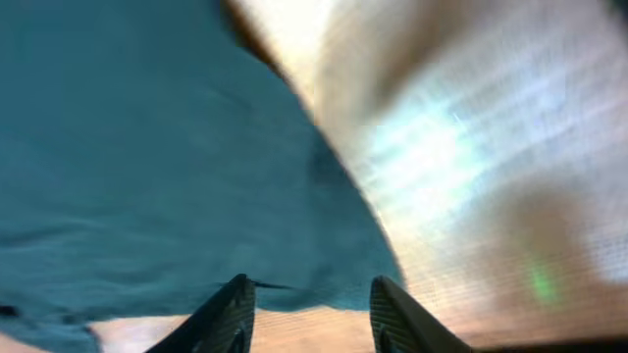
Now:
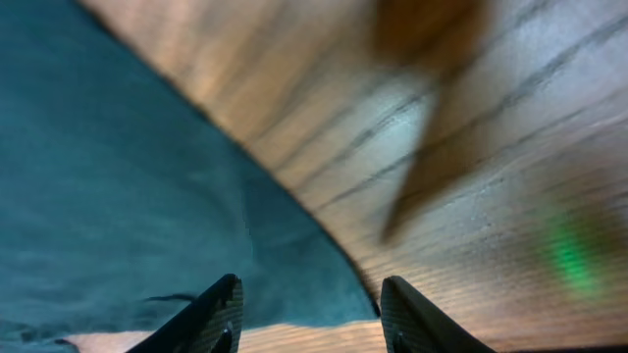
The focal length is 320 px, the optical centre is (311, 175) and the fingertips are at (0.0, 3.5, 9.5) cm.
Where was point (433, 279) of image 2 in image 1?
[445, 276]
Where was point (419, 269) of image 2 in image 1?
[437, 267]
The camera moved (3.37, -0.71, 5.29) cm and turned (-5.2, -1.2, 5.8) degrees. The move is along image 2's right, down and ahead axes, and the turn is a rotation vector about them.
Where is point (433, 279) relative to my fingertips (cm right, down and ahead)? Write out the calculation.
Match in image 1: (445, 276)
Lens distortion: small
With the camera's turn undone = (445, 276) rotated by (5.2, 1.2, -5.8) degrees = (458, 232)
Parallax in y = 232 - 279 = -47 px
Pixels from centre = 232 - 175 = 57 px
Depth = (focal length · move down - pixels from centre · move ahead) / parallax = (320 · (-0.71) - 57 · 5.29) / (-47) = (-227.2 - 301.53) / (-47) = -528.73 / (-47) = 11.2 cm
Right of the camera = (x - centre x) · depth / focal length = (433 - 311) · 11.2 / 320 = 4.3 cm
Down from the camera = (y - centre y) · depth / focal length = (279 - 175) · 11.2 / 320 = 3.6 cm
Offset = (right, down, depth) - fingertips = (4.3, 3.6, 11.2) - (0.0, 3.5, 9.5) = (4.3, 0.1, 1.7) cm
Would closing now pinch that exact spot? no
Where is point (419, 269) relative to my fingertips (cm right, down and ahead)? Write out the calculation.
Match in image 1: (437, 267)
Lens distortion: small
With the camera's turn undone = (437, 267) rotated by (5.2, 1.2, -5.8) degrees = (449, 224)
Parallax in y = 224 - 269 = -45 px
Pixels from centre = 224 - 175 = 49 px
Depth = (focal length · move down - pixels from centre · move ahead) / parallax = (320 · (-0.71) - 49 · 5.29) / (-45) = (-227.2 - 259.21) / (-45) = -486.41 / (-45) = 10.8 cm
Right of the camera = (x - centre x) · depth / focal length = (419 - 311) · 10.8 / 320 = 3.6 cm
Down from the camera = (y - centre y) · depth / focal length = (269 - 175) · 10.8 / 320 = 3.2 cm
Offset = (right, down, depth) - fingertips = (3.6, 3.2, 10.8) - (0.0, 3.5, 9.5) = (3.6, -0.3, 1.3) cm
Would closing now pinch that exact spot? maybe
